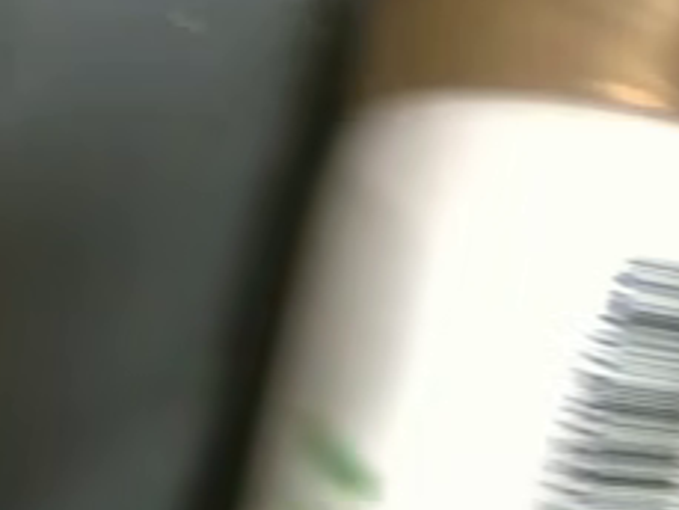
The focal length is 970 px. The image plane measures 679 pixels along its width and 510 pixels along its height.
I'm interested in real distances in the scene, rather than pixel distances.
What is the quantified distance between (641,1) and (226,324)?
0.07 m

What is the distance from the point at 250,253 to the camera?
0.14 metres

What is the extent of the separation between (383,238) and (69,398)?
58 millimetres

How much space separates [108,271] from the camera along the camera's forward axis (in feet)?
0.43

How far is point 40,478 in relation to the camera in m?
0.13

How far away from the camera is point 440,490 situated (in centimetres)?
8.5

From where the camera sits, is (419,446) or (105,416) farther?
(105,416)

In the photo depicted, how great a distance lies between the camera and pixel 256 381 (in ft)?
0.43

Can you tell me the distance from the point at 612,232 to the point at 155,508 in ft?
0.24

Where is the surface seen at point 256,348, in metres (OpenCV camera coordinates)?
(-0.011, 0.013, 0.133)

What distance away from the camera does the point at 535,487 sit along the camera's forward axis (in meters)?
0.09

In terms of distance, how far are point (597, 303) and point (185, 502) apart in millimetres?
67

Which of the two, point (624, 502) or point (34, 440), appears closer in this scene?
point (624, 502)

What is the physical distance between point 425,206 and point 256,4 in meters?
0.06

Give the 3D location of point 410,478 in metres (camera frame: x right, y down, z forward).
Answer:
(0.006, 0.020, 0.086)

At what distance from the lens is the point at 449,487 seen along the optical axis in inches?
3.36

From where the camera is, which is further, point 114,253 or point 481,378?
point 114,253

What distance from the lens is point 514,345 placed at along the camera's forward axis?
88 millimetres

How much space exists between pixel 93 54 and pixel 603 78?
7.3 cm

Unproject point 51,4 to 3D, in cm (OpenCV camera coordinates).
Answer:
(-4.0, -3.5, 13.5)

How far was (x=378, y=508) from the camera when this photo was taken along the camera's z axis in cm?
8.6
